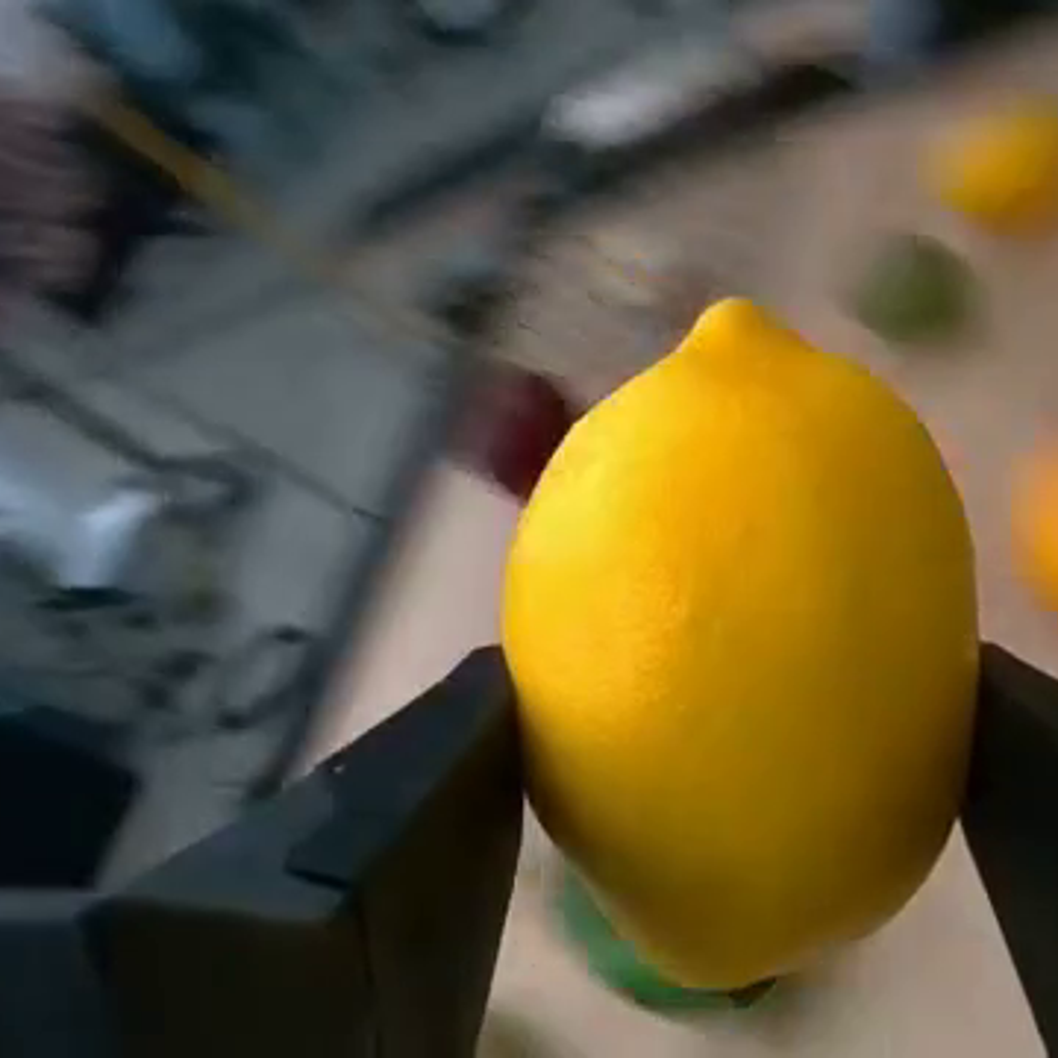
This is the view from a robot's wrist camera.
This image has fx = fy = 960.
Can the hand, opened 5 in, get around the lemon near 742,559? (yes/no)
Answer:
Yes.
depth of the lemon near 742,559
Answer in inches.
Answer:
About 3.2 in.
